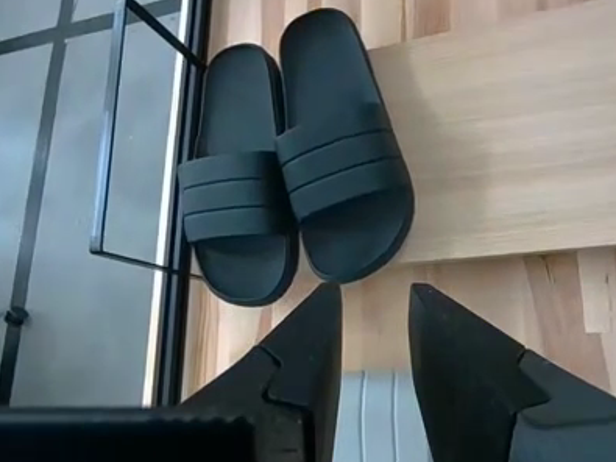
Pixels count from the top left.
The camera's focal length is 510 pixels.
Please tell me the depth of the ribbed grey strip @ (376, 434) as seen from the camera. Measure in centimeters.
36.8 centimeters, roughly.
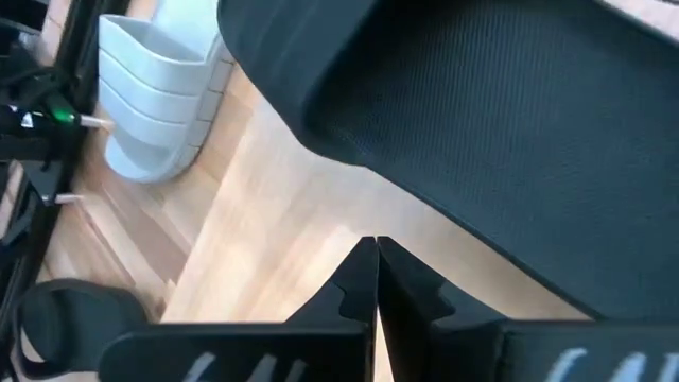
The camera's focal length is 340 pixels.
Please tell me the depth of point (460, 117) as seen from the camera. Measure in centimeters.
11.3 centimeters, roughly.
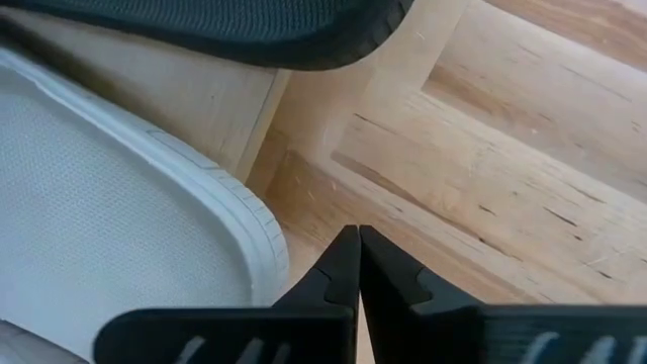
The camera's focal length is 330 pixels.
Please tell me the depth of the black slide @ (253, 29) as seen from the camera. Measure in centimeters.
8.3 centimeters, roughly.
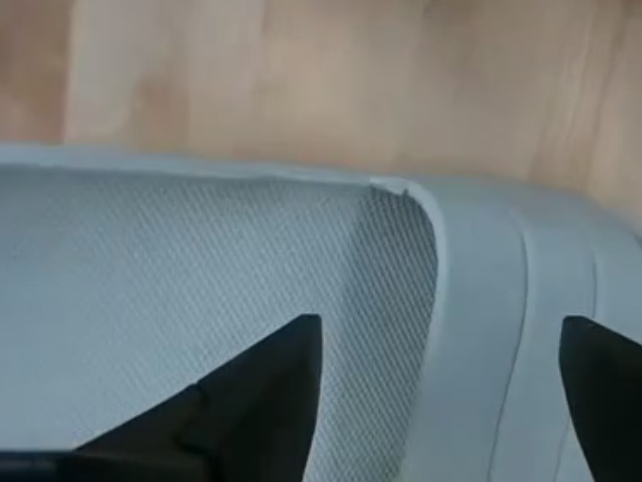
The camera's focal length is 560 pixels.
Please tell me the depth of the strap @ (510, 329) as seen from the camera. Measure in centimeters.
12.4 centimeters, roughly.
